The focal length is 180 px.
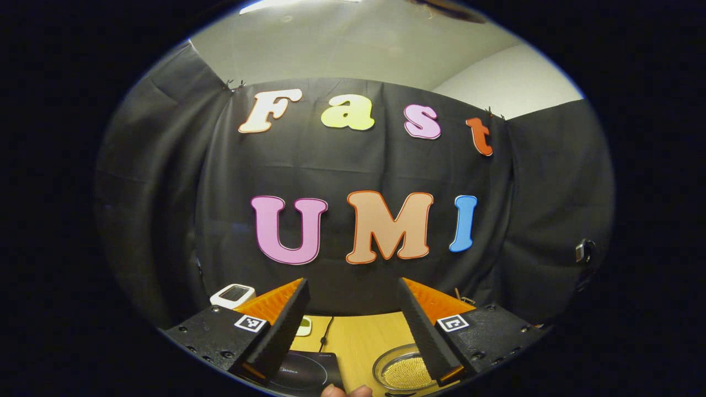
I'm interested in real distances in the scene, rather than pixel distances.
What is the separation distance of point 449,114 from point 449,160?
0.310 metres

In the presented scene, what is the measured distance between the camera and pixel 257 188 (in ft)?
2.029

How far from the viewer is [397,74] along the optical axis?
1.569 m

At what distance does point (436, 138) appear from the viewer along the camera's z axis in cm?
68.9

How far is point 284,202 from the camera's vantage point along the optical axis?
622 millimetres

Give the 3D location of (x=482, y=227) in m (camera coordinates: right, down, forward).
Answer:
(0.655, 0.152, 0.704)

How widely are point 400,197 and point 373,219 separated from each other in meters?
0.143

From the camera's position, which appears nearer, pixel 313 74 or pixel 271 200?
pixel 271 200

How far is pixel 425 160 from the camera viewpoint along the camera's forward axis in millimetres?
675

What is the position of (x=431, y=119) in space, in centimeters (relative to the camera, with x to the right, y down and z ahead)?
(37.7, -44.6, 69.9)

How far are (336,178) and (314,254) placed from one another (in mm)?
333

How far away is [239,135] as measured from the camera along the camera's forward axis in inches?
24.84

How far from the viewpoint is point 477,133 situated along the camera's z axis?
713 millimetres

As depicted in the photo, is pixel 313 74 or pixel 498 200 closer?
pixel 498 200

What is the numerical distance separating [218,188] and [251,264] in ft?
1.295

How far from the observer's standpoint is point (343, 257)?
63.1 centimetres

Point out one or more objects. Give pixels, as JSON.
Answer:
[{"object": "pot", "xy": [401, 373]}]

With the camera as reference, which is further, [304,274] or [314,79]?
[314,79]
